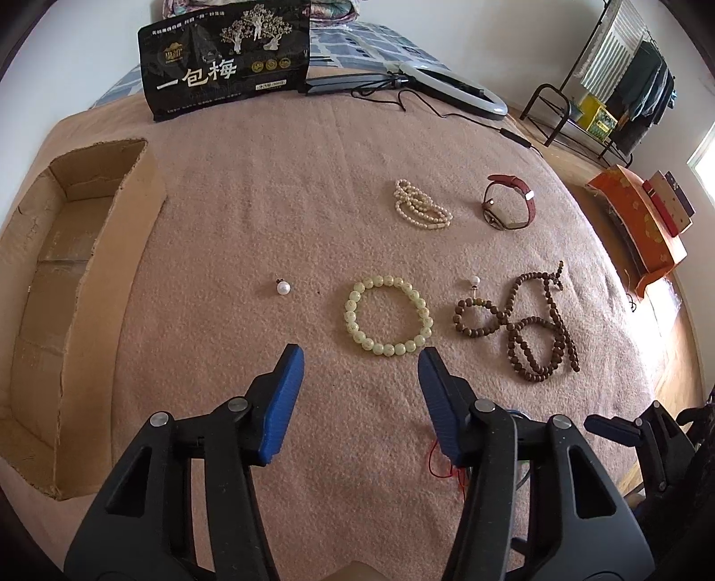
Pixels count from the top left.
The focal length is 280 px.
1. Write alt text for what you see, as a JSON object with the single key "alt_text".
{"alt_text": "Two dark gripper jaws with blue tips reach over a pinkish-tan cloth where beaded jewellery, a watch and an open cardboard box are laid out."}
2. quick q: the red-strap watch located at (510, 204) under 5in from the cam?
Nope.
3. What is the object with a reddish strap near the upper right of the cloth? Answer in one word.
Watch
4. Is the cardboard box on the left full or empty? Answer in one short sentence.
The part of the box in view is empty.
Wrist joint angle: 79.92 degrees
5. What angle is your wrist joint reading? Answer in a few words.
79.92 degrees
